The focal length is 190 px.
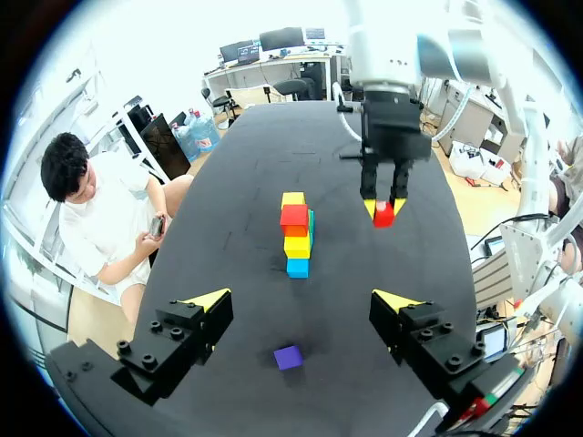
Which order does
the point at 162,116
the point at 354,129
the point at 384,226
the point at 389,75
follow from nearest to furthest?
the point at 389,75, the point at 384,226, the point at 354,129, the point at 162,116

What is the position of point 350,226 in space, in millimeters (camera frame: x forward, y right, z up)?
(346, 92, -7)

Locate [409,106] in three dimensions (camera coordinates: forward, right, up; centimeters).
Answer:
(17.2, 13.1, 14.0)

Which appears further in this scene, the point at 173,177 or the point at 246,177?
the point at 173,177

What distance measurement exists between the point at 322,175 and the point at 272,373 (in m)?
0.401

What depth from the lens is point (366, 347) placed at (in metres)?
0.230

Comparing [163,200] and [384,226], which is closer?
[384,226]

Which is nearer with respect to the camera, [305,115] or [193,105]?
[305,115]

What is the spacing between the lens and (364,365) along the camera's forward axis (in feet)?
0.701

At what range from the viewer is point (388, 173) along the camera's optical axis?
0.409 m

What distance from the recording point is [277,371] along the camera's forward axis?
22.2 cm

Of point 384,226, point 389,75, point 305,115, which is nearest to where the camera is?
point 389,75

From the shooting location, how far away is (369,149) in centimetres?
22.9

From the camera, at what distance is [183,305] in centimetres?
7.2

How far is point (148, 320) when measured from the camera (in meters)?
0.266

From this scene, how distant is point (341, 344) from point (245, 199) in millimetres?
337

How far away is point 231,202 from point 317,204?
0.618 ft

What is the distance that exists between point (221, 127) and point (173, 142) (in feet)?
2.736

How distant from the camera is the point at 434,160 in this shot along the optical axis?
424mm

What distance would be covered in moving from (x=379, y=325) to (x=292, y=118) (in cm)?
65.3

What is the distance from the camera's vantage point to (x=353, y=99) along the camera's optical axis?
2.064 meters

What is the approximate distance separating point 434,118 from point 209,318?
3.106m

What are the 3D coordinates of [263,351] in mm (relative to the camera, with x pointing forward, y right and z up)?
(241, -56, -198)
